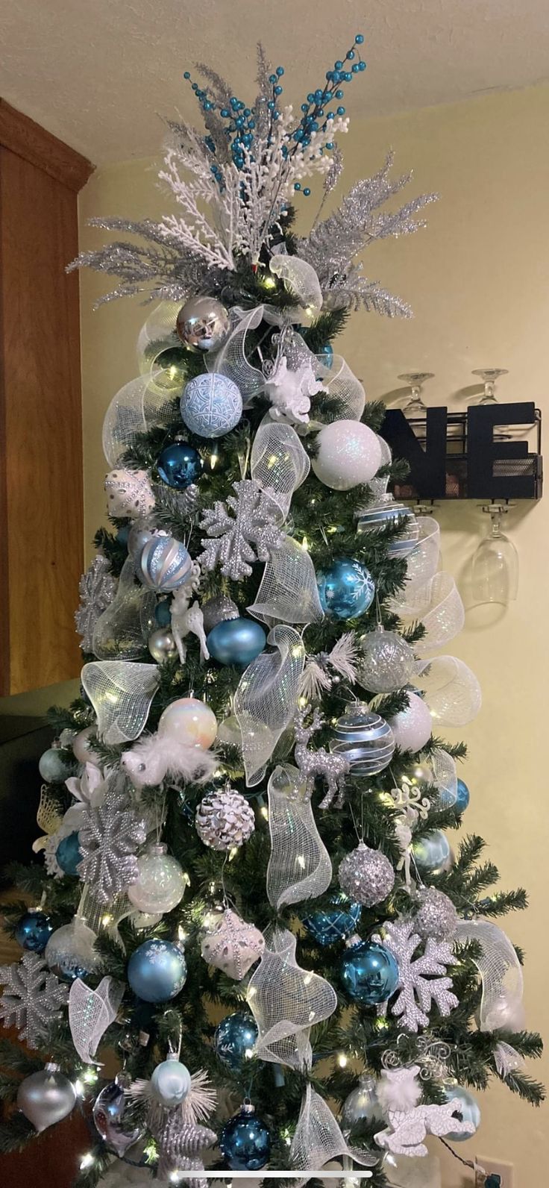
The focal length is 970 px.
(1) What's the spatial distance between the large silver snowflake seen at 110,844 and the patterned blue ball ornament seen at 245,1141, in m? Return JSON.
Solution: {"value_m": 0.37}
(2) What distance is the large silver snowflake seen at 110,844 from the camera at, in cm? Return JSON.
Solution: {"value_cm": 116}
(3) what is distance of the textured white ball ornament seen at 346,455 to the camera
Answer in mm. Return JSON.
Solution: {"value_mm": 1260}
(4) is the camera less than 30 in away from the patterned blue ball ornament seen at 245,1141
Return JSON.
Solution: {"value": false}
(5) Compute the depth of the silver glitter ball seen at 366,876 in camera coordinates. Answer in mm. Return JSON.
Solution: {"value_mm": 1165}
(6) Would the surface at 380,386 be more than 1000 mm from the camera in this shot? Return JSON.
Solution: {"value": true}
